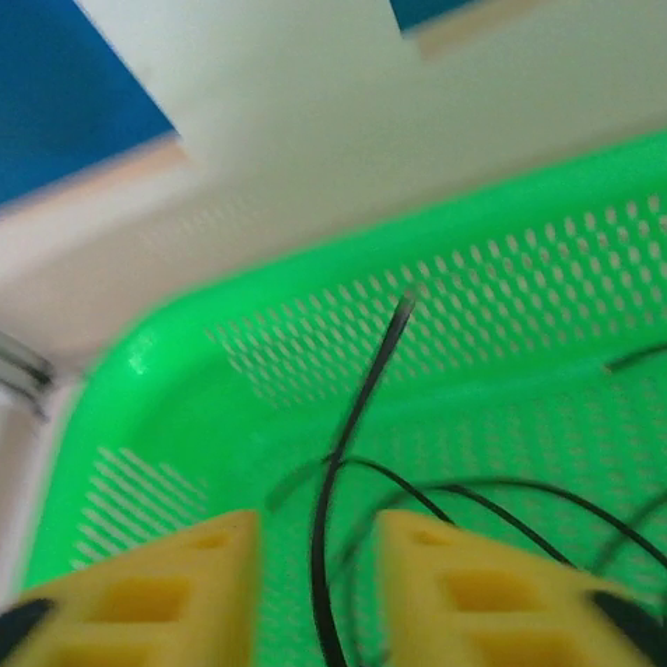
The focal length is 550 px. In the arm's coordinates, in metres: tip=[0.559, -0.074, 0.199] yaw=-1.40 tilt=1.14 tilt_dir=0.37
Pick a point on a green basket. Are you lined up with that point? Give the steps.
Green basket: at (575, 264)
Where the gripper would land if lowered vertically: (492, 656)
Offset right in the picture ≈ 0.071 m
Offset up in the picture ≈ 0.129 m
Picture right, in the arm's axes = (cos(yaw), sin(yaw)) = (cos(-1.40), sin(-1.40)) = (0.170, -0.985)
Picture up, in the arm's axes = (-sin(yaw), cos(yaw)) = (0.985, 0.170)
Move = offset right · picture right + offset up · picture up = 0.071 · (0.170, -0.985) + 0.129 · (0.985, 0.170) = (0.139, -0.048) m
Target = tip + move = (0.559, -0.074) + (0.139, -0.048) = (0.698, -0.122) m
Distance to move = √(0.139² + (-0.048)²) = 0.147 m
Lined up (within 0.02 m)? 0.147 ≥ 0.02, so no
